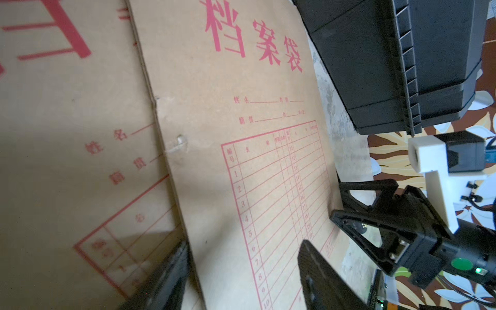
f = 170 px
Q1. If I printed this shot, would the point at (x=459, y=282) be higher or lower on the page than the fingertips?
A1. Lower.

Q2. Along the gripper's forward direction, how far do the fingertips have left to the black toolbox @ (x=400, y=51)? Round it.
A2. About 21 centimeters.

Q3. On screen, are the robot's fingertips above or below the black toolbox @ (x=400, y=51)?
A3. Below.

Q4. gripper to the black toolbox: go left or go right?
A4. Right.

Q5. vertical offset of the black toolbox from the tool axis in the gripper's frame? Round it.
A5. Up 10 centimeters.

